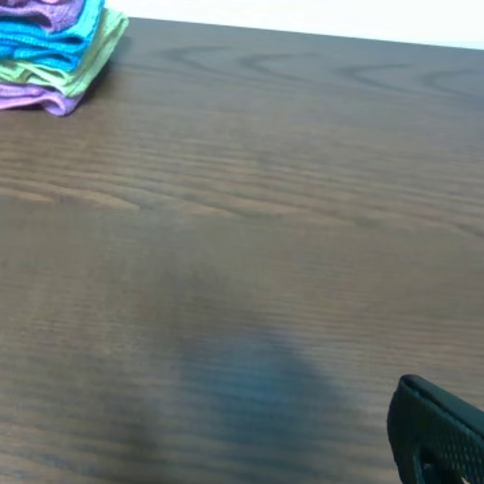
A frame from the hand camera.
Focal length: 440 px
The green cloth at (4,71): how far in front of the fingers, along the direction the hand points?
[A] 0.628 m [B] 0.314 m [C] 2.502 m [D] 1.253 m
B
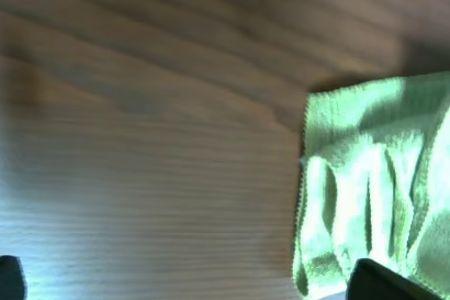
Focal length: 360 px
The green cloth at (415,188): how far in front of the fingers, along the direction the hand points?
[A] 0.024 m [B] 0.201 m [C] 0.099 m [D] 0.049 m
C
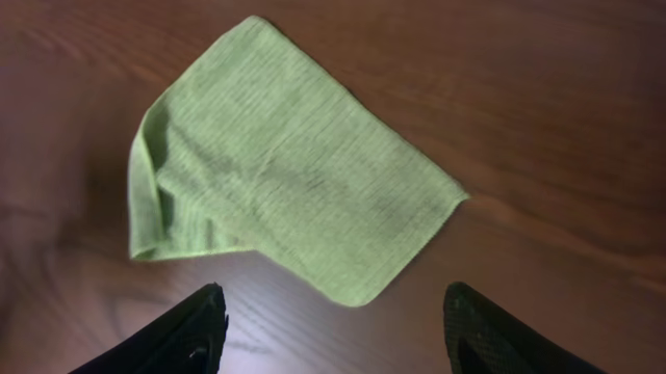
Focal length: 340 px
The green cloth at (274,172): how far in front of the fingers, along the direction the hand points?
[A] 1.816 m [B] 0.219 m [C] 0.897 m [D] 0.443 m
B
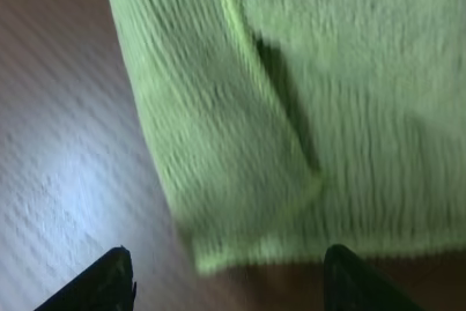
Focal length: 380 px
The green cloth at (361,65): how far in front of the fingers, along the direction the hand points?
[A] 0.036 m [B] 0.025 m
A
